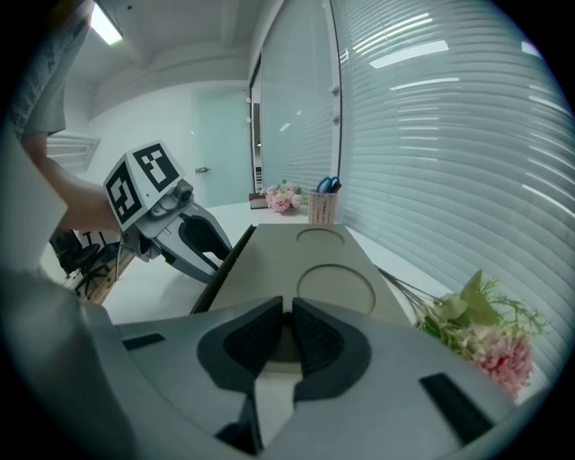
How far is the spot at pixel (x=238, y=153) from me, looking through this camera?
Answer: 1.960 meters
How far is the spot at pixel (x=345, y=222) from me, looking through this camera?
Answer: 0.443 meters
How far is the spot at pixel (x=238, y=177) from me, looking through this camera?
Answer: 2.108 meters
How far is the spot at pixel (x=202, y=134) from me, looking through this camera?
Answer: 1.626 meters
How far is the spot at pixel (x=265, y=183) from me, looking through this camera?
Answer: 1.327 meters
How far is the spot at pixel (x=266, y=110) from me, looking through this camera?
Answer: 0.957 meters
